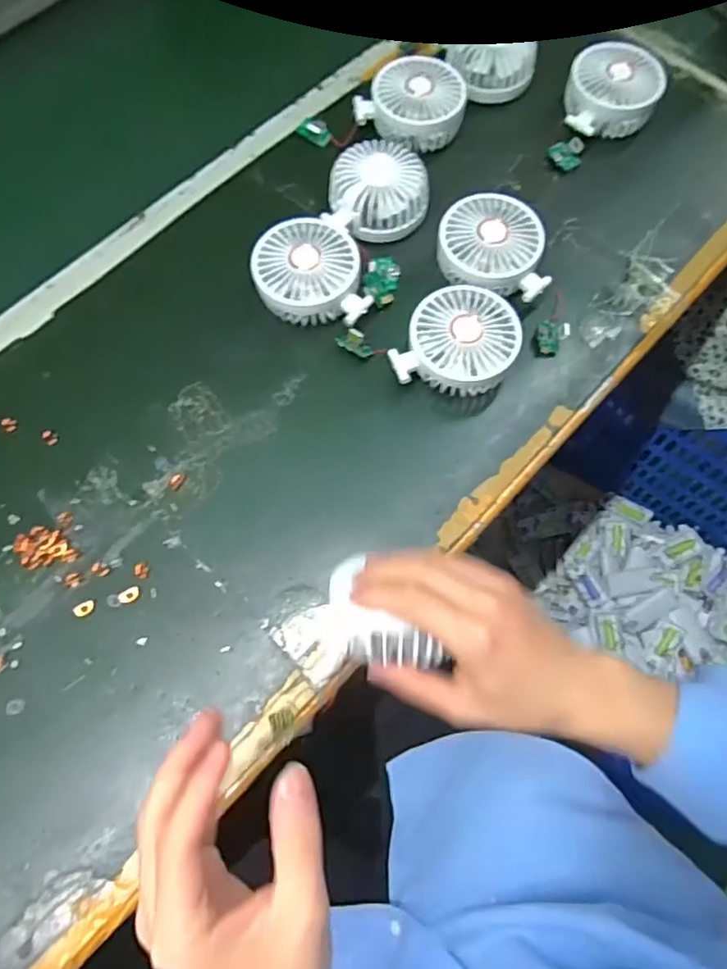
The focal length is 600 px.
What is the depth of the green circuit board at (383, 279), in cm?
53.6
